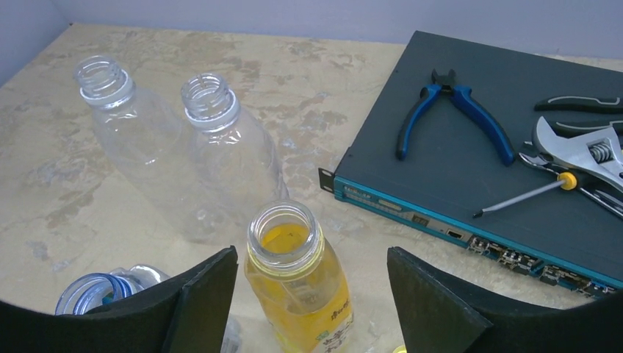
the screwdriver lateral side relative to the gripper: right
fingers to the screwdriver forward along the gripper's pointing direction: 0.13 metres
